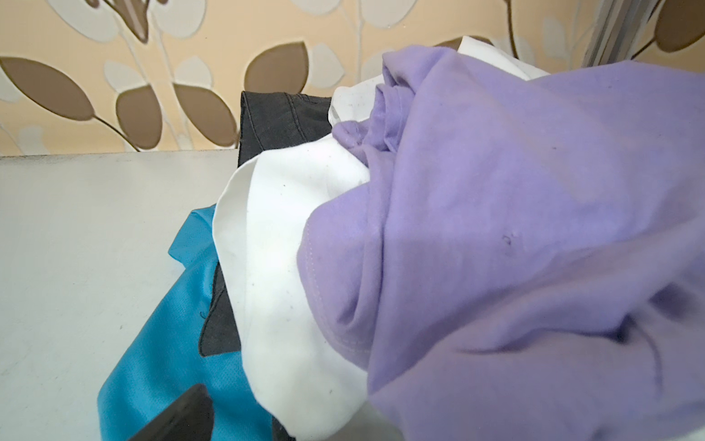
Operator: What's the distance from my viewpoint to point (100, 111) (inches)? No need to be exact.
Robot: 19 inches
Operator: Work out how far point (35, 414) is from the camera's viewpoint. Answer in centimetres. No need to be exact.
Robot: 19 centimetres
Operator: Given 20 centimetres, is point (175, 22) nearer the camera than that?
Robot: No
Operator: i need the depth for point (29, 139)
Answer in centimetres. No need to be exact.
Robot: 51 centimetres
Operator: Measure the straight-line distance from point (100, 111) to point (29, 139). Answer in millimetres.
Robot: 145 millimetres
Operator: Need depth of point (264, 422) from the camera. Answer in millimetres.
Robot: 177 millimetres
